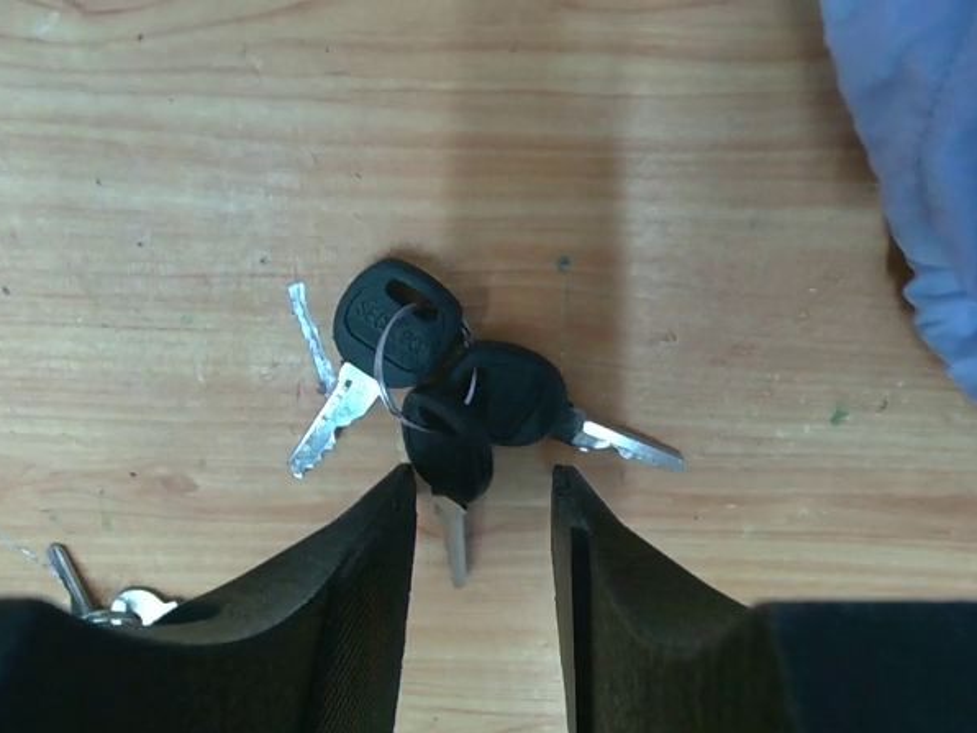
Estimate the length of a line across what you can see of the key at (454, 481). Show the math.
Actual size ~ 1.4 cm
Endpoints: (431, 489), (492, 468)
Apparent size = sqrt((492 - 431)**2 + (489 - 468)**2) = 65 px
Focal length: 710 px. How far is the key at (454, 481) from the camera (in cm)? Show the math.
Depth = focal length * actual size / apparent size = 710 * 1.4 / 65 = 15.3 cm
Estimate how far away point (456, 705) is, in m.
0.185
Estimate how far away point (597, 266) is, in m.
0.132
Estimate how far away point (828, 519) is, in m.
0.159
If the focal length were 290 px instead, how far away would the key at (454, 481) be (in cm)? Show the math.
Depth = focal length * actual size / apparent size = 290 * 1.4 / 65 = 6.2 cm
